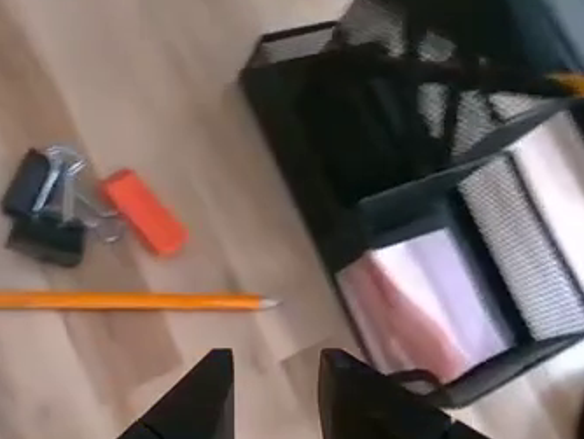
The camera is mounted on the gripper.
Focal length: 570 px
<question>Sideways adjustment for the dark clip near (x=46, y=188)?</question>
<answer>0.098 meters left</answer>
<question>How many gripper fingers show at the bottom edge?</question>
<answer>Two dark gripper fingers show at the bottom edge.</answer>
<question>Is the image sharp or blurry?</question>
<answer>The image is somewhat blurry, especially around the right side.</answer>
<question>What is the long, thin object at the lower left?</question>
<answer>It is an orange pencil.</answer>
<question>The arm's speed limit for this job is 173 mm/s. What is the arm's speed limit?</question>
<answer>173 mm/s</answer>
